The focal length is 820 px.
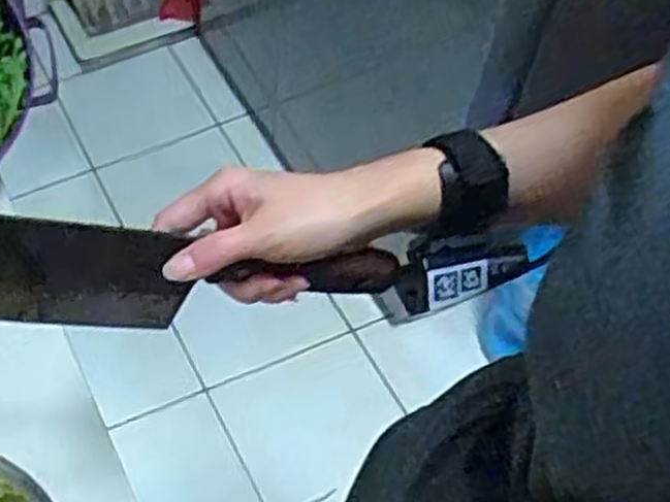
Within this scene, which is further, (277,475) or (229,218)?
(277,475)

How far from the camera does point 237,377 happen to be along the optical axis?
1.53 m

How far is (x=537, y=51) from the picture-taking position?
4.137ft

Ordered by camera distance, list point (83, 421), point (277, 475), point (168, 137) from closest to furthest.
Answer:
point (83, 421) < point (277, 475) < point (168, 137)

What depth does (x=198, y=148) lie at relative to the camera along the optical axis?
192.7 cm

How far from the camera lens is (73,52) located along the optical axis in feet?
6.21

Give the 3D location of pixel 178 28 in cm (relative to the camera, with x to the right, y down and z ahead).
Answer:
(-38.9, -53.4, 200.3)

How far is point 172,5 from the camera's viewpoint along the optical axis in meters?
1.98

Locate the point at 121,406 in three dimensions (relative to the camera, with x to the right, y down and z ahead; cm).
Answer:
(-39.8, 28.9, 146.3)

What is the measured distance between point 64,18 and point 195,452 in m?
1.16

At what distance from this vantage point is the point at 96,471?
0.64 metres

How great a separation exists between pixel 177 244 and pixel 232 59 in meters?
1.71

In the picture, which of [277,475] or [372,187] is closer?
[372,187]

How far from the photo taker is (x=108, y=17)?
1963 millimetres

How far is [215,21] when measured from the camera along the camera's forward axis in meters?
2.02

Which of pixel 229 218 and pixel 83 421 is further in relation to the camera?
pixel 83 421

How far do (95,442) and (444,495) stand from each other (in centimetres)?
31.9

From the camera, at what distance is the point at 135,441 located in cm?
144.6

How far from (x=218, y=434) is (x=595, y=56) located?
84.6cm

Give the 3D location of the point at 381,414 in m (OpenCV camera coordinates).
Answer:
(0.075, 0.307, 1.558)

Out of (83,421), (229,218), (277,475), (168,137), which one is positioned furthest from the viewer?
(168,137)

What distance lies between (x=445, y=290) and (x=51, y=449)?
0.35 m

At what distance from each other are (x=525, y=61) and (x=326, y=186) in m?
0.88
